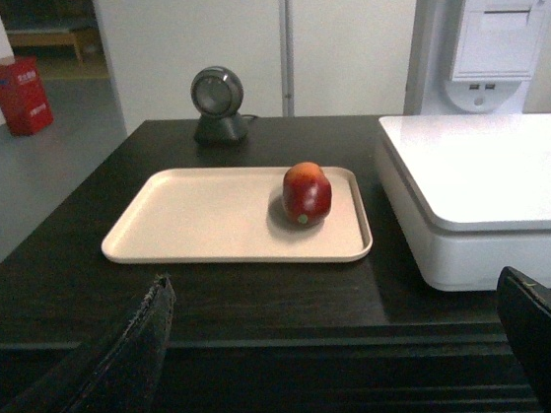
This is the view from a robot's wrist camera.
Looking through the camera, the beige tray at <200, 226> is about 19.5 inches away.
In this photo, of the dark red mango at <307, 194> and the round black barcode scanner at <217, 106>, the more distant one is the round black barcode scanner.
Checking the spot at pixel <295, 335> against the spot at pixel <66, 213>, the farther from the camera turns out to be the spot at pixel <66, 213>.
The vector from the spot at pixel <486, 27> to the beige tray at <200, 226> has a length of 18.7 inches.
